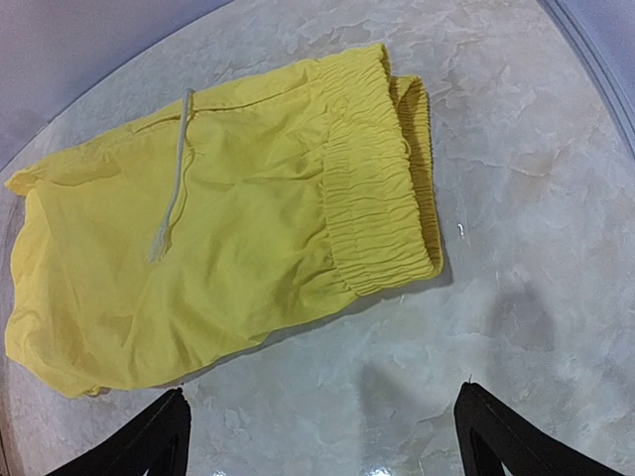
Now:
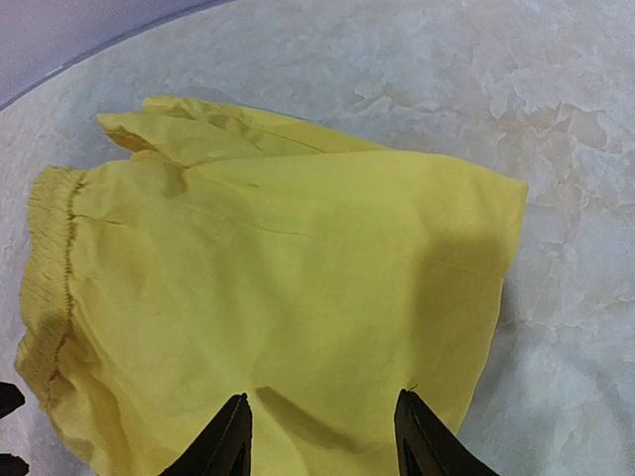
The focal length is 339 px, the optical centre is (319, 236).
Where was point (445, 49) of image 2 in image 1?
[262, 30]
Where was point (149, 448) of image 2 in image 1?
[111, 309]
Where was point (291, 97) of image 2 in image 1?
[183, 88]
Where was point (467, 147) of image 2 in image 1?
hidden
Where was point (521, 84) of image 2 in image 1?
[307, 30]
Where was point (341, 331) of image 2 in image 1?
[198, 172]
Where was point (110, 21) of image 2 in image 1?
[77, 80]
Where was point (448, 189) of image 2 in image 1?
[243, 89]
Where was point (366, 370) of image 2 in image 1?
[212, 188]
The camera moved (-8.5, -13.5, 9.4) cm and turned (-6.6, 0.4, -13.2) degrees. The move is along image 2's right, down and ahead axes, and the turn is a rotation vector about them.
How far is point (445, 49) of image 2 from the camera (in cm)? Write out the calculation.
Same point in image 1: (262, 30)
Lens distortion: too large to triangulate
Depth by eye ≈ 17.9 cm
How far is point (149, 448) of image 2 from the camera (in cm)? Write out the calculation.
Same point in image 1: (111, 309)
Lens distortion: too large to triangulate
Depth by eye ≈ 15.7 cm
